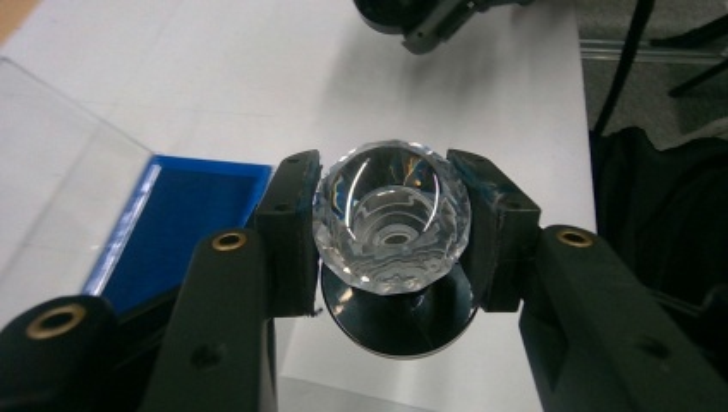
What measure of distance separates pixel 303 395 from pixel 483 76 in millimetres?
231

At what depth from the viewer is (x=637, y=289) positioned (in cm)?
6.3

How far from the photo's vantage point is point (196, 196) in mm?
223

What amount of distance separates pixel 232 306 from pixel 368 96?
0.741ft

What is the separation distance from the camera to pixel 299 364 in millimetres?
187

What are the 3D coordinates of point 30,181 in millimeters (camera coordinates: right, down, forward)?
(-237, -17, 262)

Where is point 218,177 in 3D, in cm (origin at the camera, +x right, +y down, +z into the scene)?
(-8.8, -1.7, 22.8)

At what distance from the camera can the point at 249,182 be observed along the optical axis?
22.3 centimetres

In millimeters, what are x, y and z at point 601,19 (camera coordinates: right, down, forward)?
(736, -572, 1134)

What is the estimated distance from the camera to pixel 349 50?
289mm

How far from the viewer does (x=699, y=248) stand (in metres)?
0.23

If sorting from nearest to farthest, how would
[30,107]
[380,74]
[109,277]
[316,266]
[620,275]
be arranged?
[620,275] < [316,266] < [109,277] < [380,74] < [30,107]

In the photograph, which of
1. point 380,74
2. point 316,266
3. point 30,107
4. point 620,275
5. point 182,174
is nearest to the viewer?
point 620,275

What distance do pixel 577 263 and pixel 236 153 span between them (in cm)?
22.8

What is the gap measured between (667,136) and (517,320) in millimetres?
1176

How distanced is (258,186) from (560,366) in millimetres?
187

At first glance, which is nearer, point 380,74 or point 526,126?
point 526,126

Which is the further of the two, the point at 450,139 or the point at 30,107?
the point at 30,107

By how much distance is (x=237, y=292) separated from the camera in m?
0.06

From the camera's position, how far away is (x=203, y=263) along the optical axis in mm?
70

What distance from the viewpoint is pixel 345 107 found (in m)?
0.26

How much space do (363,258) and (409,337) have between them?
0.03 meters

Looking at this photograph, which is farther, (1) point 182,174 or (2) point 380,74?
(2) point 380,74
